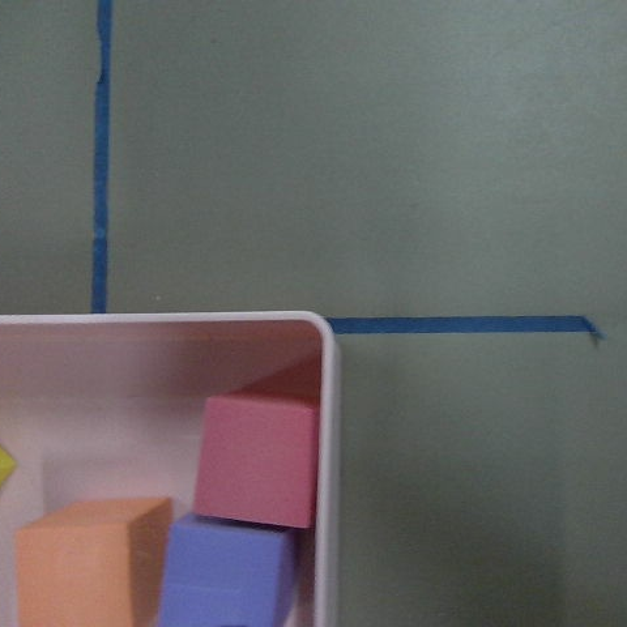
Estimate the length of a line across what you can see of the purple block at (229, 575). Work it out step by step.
Real size ~ 6.8 cm
Opposite edges: (167, 569), (294, 583)
Apparent size = sqrt((294 - 167)**2 + (583 - 569)**2) = 128 px
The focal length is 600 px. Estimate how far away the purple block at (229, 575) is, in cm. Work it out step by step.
Distance from the camera = focal length * real size / apparent size = 600 * 6.8 / 128 = 31.9 cm
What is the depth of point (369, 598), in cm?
36.7
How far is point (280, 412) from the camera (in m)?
0.319
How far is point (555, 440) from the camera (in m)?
0.365
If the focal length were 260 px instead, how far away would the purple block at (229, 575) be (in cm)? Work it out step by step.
Distance from the camera = focal length * real size / apparent size = 260 * 6.8 / 128 = 13.8 cm
